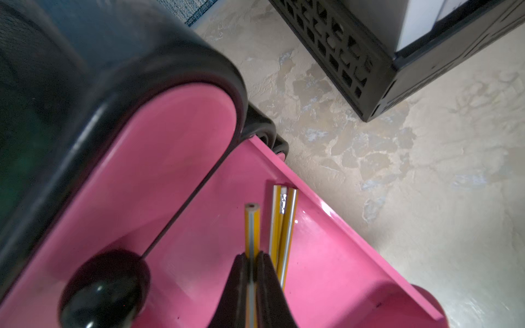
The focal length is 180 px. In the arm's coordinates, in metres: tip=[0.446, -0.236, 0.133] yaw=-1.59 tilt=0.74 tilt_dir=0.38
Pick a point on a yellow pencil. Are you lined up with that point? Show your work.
Yellow pencil: at (251, 227)
Going straight down, the gripper lands at: (255, 263)
Error right in the picture ≈ 0.006 m, after correcting for the viewing angle (in raw pixels, the point is left of the landing spot)
Error up in the picture ≈ 0.020 m
Picture right, in the arm's axes = (cos(yaw), sin(yaw)) = (cos(-1.59), sin(-1.59)) = (-0.019, -1.000)
Picture up, in the arm's axes = (-sin(yaw), cos(yaw)) = (1.000, -0.019)
Move = error right × picture right + error up × picture up = 0.006 × (-0.019, -1.000) + 0.020 × (1.000, -0.019) = (0.020, -0.006) m
New position = tip + move = (0.446, -0.236) + (0.020, -0.006) = (0.466, -0.242) m
Length of the move = √(0.020² + (-0.006)²) = 0.021 m
Lined up (within 0.02 m)? 0.021 ≥ 0.02, so no
